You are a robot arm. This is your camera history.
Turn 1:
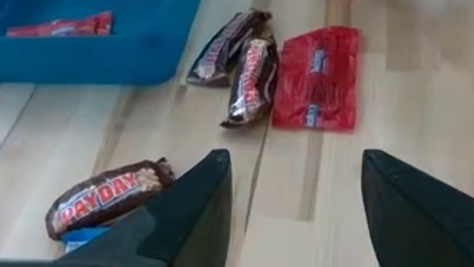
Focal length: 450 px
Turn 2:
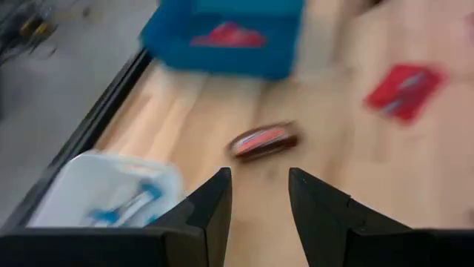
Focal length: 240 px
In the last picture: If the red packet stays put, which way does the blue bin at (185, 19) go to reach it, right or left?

right

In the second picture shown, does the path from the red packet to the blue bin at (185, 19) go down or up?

up

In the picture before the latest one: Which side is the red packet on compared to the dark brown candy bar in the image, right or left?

right

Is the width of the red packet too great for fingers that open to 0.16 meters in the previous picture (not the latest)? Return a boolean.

False

